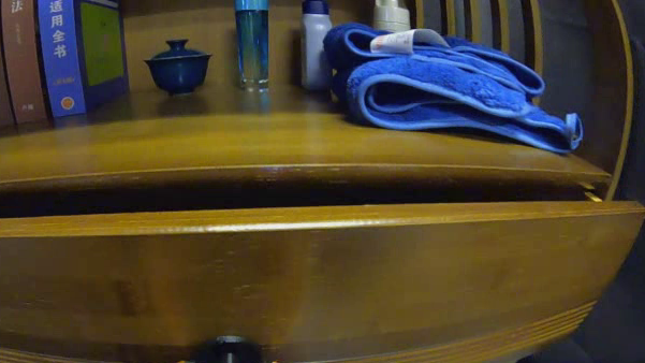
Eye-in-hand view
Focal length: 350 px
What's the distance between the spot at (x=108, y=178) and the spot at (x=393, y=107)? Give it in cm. 17.3 cm.
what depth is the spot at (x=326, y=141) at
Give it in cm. 17.8 cm.
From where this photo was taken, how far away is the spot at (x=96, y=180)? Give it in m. 0.121 m.
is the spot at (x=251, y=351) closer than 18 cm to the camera Yes.
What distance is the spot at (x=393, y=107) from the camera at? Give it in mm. 222 mm.
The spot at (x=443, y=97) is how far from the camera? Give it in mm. 217 mm.
